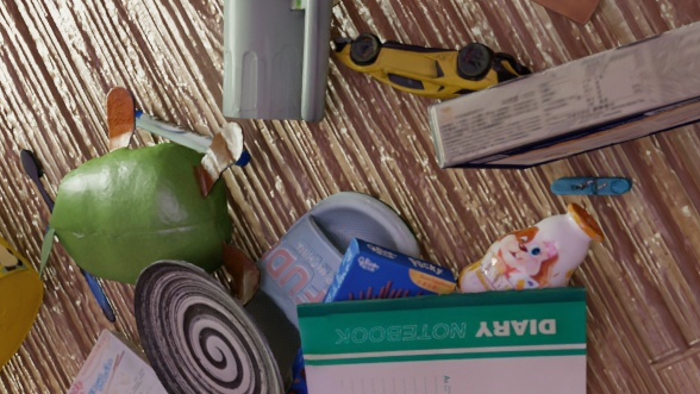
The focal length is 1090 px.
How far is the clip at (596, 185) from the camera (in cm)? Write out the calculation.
Edge pixels: (550, 186), (632, 186)
True size across the view ≈ 6.0 cm
Size in the image = 632 - 550 = 82 px
Depth = focal length * true size / size in the image = 1090 * 6.0 / 82 = 79.8 cm
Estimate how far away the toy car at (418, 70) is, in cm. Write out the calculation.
Edge pixels: (331, 55), (530, 72)
True size across the view ≈ 14.9 cm
Size in the image = sqrt((530 - 331)^2 + (72 - 55)^2) = 200 px
Depth = focal length * true size / size in the image = 1090 * 14.9 / 200 = 81.2 cm
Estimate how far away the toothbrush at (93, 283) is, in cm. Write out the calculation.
Edge pixels: (22, 148), (116, 318)
True size across the view ≈ 18.7 cm
Size in the image = sqrt((116 - 22)^2 + (318 - 148)^2) = 194 px
Depth = focal length * true size / size in the image = 1090 * 18.7 / 194 = 105.1 cm
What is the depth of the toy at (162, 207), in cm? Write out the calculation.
Edge pixels: (43, 235), (260, 273)
True size across the view ≈ 19.1 cm
Size in the image = sqrt((260 - 43)^2 + (273 - 235)^2) = 220 px
Depth = focal length * true size / size in the image = 1090 * 19.1 / 220 = 94.6 cm
